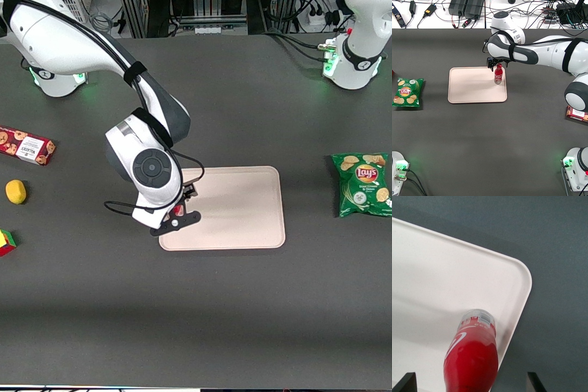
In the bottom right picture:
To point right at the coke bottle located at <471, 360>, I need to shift 2 mm to the right and 15 mm up.
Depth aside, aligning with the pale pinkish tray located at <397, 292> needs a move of 112 mm to the left and 66 mm up.
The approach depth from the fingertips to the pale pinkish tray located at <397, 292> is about 122 mm.
